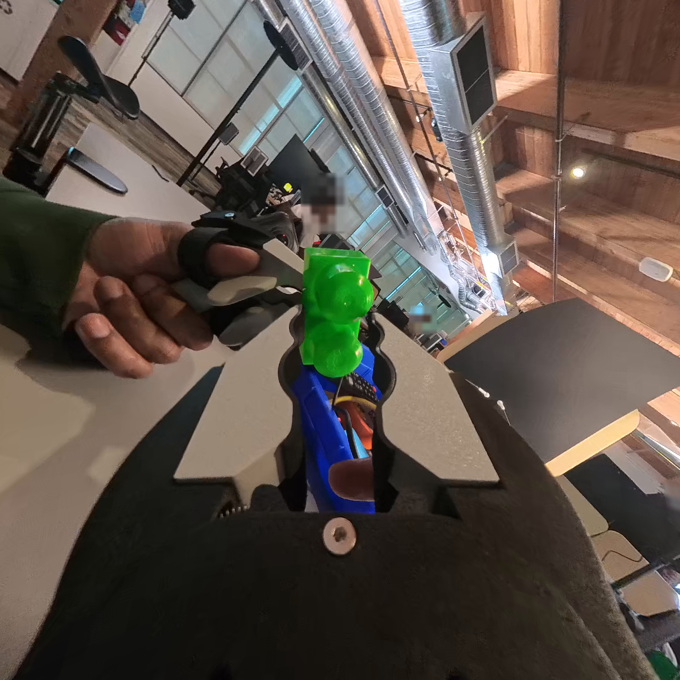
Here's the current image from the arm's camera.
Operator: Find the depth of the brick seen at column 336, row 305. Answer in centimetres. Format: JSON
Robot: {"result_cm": 13.0}
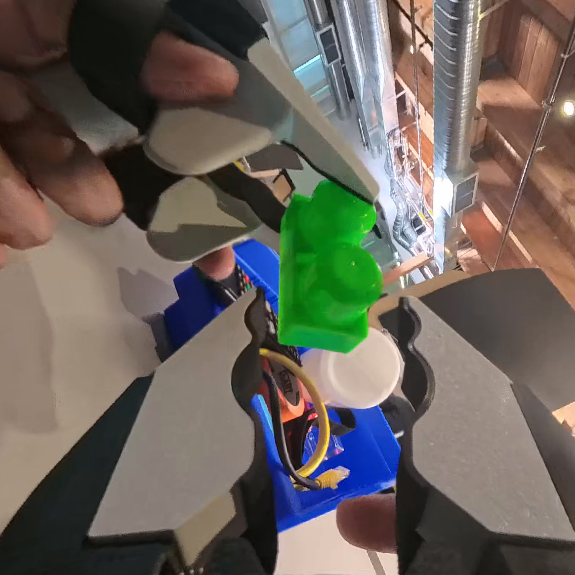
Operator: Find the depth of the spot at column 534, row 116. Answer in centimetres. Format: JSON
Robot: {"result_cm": 374.2}
